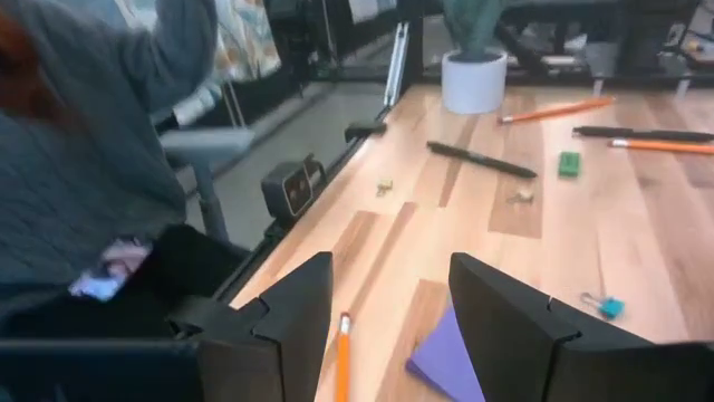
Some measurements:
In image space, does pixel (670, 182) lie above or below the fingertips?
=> above
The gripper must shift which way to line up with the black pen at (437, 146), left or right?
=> right
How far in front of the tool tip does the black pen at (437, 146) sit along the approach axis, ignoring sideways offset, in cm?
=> 36.7 centimetres
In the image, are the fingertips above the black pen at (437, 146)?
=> no
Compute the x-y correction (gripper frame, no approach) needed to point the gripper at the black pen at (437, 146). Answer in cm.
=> right by 9.1 centimetres, down by 4.0 centimetres
